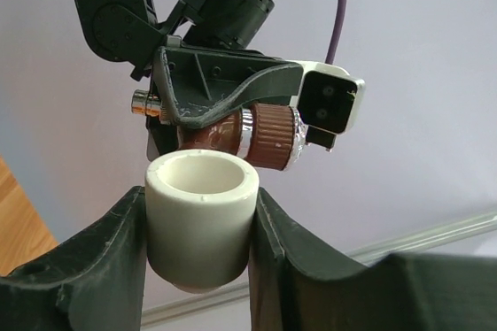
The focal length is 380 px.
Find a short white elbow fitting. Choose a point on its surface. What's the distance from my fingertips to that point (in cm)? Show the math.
Where the fingertips would meet: at (182, 200), depth ≈ 14.9 cm
Short white elbow fitting: at (200, 180), depth ≈ 12.9 cm
Forward = object depth - fingertip depth = 12.9 - 14.9 = -2.0 cm
Right of the fingertips ≈ 0.7 cm
Down from the fingertips ≈ -0.9 cm
Straight-line distance = sqrt(forward^2 + right^2 + down^2) = sqrt((-2.0)^2 + 0.7^2 + (-0.9)^2) = 2.3 cm
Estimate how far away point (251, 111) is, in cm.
21.4
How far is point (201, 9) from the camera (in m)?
0.324
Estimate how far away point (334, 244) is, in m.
0.860
